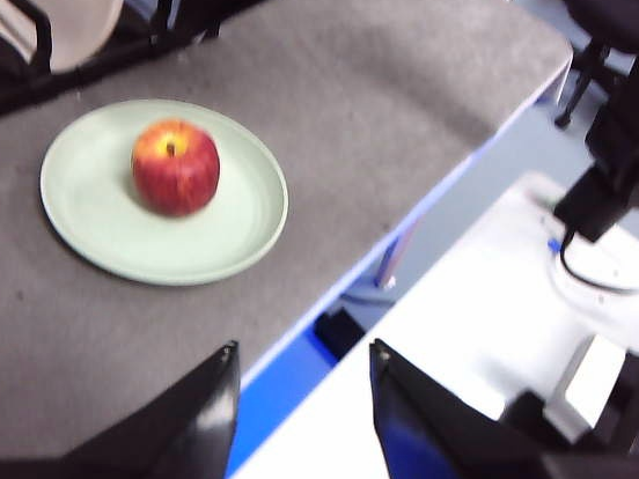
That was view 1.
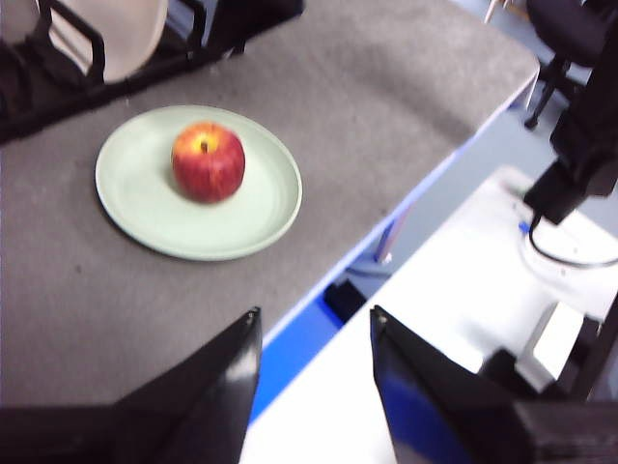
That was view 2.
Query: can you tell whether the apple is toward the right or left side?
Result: left
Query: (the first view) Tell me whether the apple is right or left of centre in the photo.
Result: left
